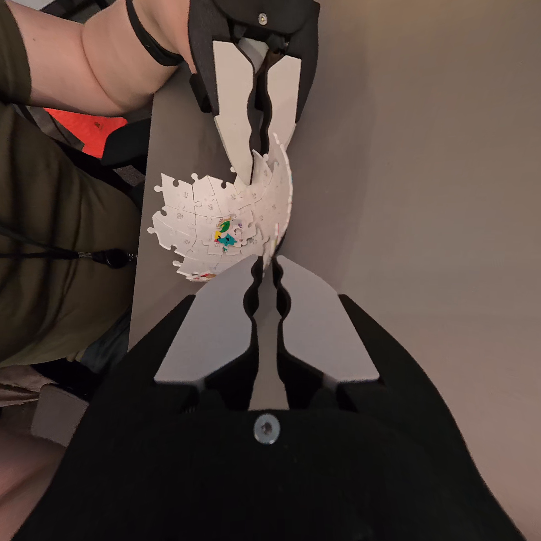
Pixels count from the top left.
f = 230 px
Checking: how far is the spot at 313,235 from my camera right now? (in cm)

Close to 20.0 centimeters.

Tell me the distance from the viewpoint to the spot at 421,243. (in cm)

Looks like 17.0 centimeters.

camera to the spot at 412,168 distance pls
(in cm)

Depth: 18.3 centimeters.

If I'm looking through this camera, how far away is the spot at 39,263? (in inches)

11.4 inches.

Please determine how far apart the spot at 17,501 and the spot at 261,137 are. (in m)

Just about 0.324 meters.

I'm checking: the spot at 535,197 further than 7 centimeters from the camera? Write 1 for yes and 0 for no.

1

